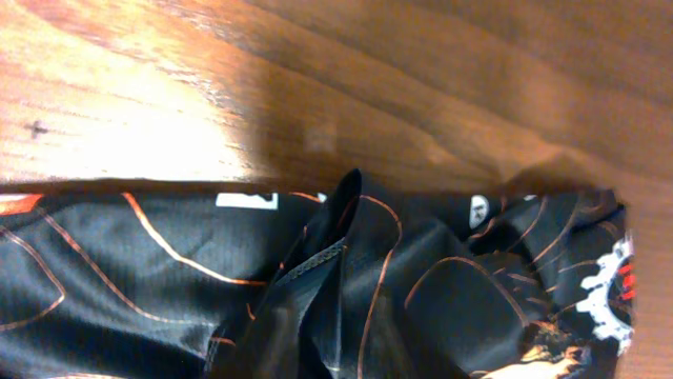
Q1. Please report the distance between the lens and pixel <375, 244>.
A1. 11.2 centimetres.

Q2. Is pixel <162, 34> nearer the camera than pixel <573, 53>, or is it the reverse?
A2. Pixel <162, 34>.

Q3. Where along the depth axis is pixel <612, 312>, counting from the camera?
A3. 13.2 centimetres.

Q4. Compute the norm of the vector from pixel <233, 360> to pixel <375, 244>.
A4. 6.3 centimetres.

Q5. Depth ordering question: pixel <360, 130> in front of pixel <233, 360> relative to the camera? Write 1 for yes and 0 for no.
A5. 0

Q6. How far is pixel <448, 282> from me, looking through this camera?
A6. 11.6 centimetres.

